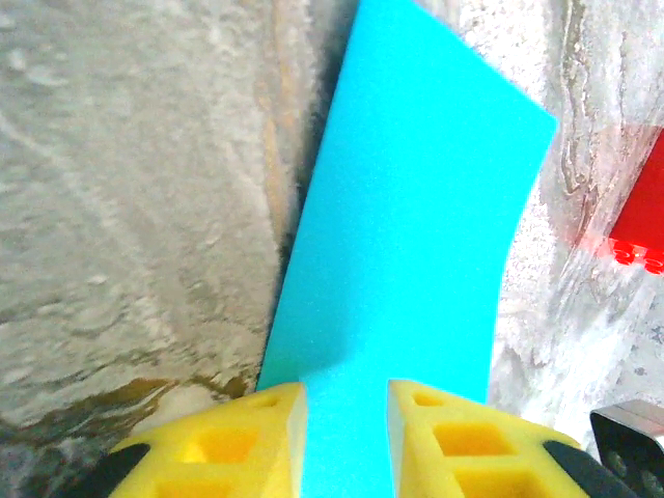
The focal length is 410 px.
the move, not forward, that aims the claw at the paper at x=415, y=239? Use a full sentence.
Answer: Pointing the fingers straight at the paper at x=415, y=239 calls for a shift of 1.8 centimetres right and 3.0 centimetres up.
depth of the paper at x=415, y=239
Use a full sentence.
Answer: The paper at x=415, y=239 is at a depth of 10.2 centimetres.
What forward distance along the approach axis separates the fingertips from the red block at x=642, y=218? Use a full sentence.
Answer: The axial distance from the jaws to the red block at x=642, y=218 is 15.2 centimetres.
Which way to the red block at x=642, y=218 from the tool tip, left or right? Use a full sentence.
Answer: The side of the gripper that the red block at x=642, y=218 is on is the right.
